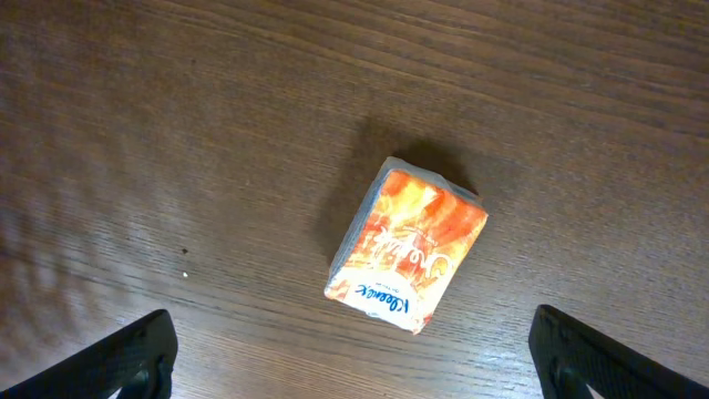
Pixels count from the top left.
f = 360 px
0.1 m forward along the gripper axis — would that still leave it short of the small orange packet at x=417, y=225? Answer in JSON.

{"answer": false}

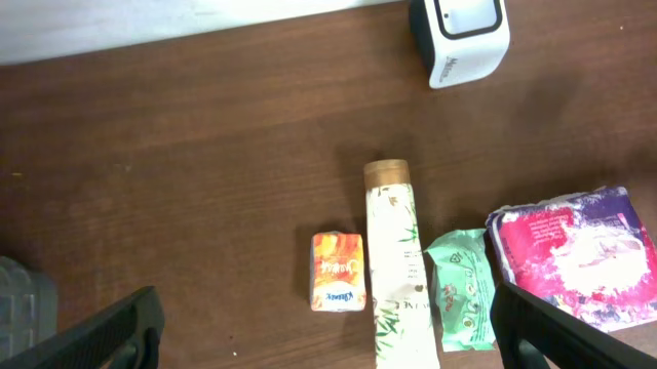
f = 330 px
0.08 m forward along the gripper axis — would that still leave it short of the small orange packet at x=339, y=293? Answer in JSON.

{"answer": true}

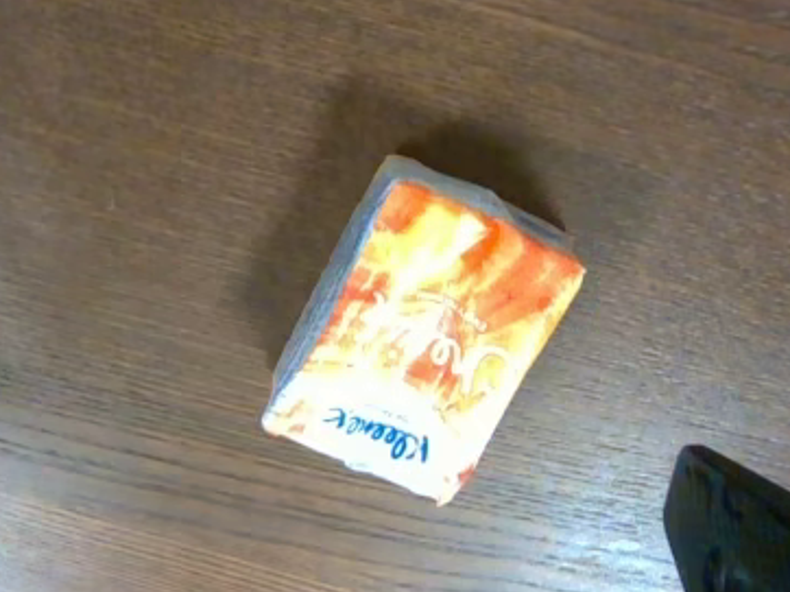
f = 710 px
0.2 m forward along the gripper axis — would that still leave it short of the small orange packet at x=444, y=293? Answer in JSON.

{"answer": false}

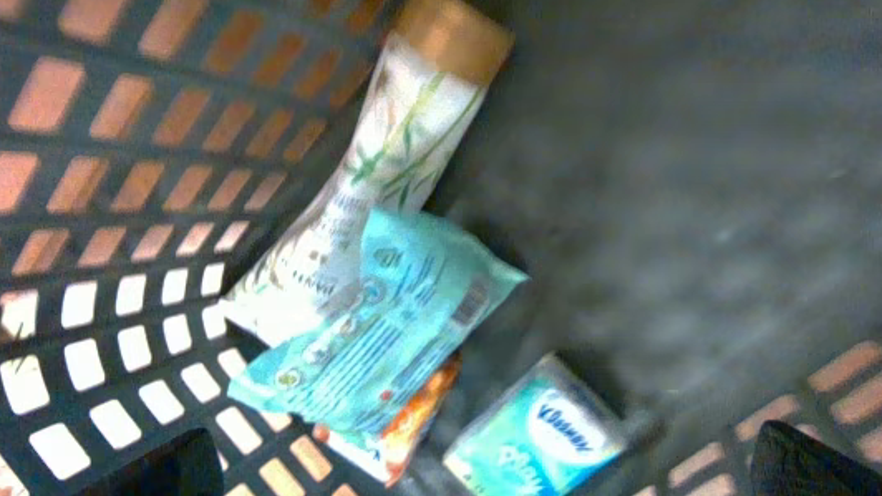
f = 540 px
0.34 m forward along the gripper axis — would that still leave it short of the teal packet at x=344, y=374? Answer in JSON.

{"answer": false}

